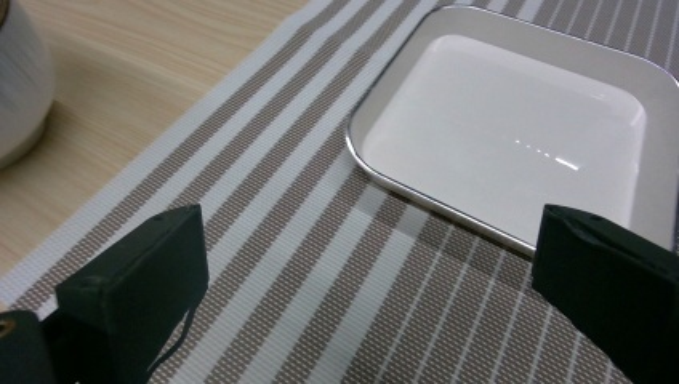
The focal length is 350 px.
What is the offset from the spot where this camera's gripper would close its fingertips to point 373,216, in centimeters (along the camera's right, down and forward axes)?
(0.8, 0.6, 5.8)

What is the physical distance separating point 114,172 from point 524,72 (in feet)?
0.821

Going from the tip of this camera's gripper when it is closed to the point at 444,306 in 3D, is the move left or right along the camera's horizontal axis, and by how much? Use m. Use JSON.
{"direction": "right", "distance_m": 0.036}

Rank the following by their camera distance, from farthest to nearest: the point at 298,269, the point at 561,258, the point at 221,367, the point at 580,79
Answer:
1. the point at 580,79
2. the point at 298,269
3. the point at 221,367
4. the point at 561,258

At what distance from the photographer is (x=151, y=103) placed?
0.210 m

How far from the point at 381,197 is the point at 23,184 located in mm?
187

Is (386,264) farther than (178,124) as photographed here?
No

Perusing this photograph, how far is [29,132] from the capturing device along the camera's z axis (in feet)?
0.561

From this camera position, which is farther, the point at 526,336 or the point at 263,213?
the point at 263,213

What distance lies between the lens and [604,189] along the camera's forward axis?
0.176 metres

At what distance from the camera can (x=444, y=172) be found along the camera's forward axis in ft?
0.596

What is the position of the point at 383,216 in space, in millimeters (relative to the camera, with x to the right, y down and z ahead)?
(22, 12, 171)

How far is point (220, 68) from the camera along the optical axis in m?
0.225

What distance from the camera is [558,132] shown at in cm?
19.6

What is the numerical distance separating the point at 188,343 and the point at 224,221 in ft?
0.182

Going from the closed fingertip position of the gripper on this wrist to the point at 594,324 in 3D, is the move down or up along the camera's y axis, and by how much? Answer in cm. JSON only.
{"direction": "down", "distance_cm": 2.1}

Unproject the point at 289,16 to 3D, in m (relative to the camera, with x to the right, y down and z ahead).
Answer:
(-0.036, -0.128, 0.253)

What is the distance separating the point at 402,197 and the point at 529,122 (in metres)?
0.092

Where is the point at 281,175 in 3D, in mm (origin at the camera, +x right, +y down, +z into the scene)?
(-30, -9, 183)

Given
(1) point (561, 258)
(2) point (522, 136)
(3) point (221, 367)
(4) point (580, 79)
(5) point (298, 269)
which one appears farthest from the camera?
(4) point (580, 79)

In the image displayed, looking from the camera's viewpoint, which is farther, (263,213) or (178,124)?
(178,124)

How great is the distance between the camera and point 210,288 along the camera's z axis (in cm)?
15.3

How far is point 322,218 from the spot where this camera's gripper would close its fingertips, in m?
0.060

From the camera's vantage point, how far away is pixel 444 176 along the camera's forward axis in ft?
0.593

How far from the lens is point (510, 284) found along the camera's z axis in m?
0.153

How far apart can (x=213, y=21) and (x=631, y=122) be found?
0.278m

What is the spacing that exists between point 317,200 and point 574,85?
0.177 m
